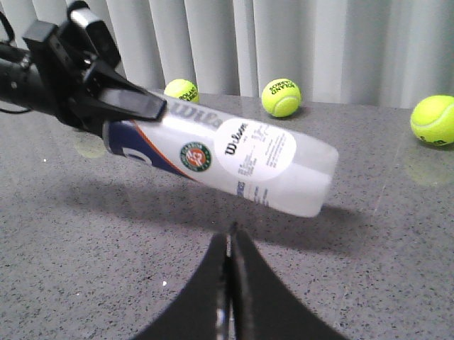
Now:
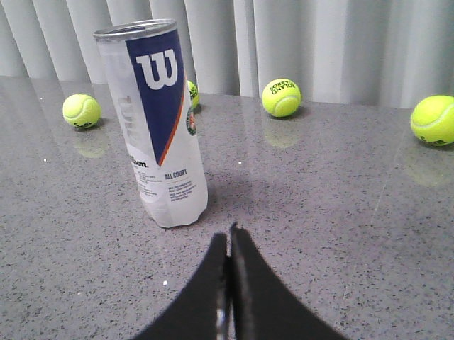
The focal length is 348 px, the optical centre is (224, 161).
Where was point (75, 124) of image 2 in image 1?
hidden
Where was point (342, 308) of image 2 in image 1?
[341, 309]
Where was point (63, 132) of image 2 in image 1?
[63, 132]
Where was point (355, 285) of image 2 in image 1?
[354, 286]
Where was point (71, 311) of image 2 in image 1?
[70, 312]
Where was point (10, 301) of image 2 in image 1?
[9, 302]
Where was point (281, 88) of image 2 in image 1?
[281, 88]
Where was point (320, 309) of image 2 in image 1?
[319, 310]
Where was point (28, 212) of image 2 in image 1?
[27, 213]
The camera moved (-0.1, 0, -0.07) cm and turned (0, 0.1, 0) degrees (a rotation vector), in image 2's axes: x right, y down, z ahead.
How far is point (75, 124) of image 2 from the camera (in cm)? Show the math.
Match in image 1: hidden, so can't triangulate
Estimated depth ≈ 66.3 cm
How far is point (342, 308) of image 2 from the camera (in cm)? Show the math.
Match in image 1: (341, 309)
Lens distortion: small
Corrected for the turn = (341, 309) rotated by (0, -0.1, 0) degrees = (340, 309)
Disparity in x = 340 - 342 = -2 px, too small to triangulate
Estimated depth ≈ 27.9 cm
